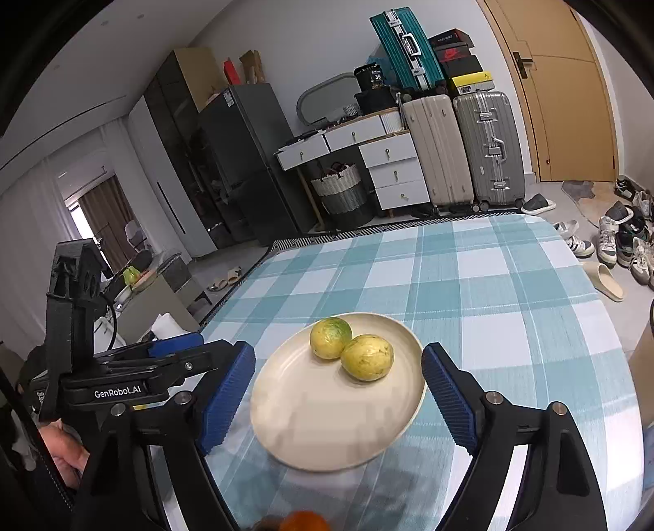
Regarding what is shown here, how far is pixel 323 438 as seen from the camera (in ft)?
0.674

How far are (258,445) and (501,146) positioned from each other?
1625mm

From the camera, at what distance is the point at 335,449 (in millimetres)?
190

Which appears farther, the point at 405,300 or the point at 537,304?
the point at 405,300

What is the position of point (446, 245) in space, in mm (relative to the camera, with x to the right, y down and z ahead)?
(209, -37, 407)

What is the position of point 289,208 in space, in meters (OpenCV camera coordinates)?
(-0.305, -0.468, 2.012)

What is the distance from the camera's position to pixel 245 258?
2.372m

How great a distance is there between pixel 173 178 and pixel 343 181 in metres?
2.128

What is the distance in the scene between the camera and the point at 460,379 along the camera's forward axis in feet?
0.262

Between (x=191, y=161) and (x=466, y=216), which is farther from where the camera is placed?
(x=191, y=161)

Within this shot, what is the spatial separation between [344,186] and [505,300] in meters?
1.576

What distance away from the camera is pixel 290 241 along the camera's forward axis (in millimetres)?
2135

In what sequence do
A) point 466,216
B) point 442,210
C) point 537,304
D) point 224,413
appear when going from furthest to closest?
point 442,210, point 466,216, point 537,304, point 224,413

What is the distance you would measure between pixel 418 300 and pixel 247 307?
13.59 inches

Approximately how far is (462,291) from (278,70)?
7.919ft

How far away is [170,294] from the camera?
113.1cm

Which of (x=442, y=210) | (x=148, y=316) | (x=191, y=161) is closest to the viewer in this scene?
(x=148, y=316)

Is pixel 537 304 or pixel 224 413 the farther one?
pixel 537 304

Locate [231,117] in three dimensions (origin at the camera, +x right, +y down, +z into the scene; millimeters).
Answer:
(-774, -1196, 1671)

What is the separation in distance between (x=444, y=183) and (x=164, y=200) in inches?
125.28

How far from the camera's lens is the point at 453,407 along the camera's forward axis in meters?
0.075

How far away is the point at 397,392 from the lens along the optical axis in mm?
218

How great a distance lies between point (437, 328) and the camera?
0.271 metres
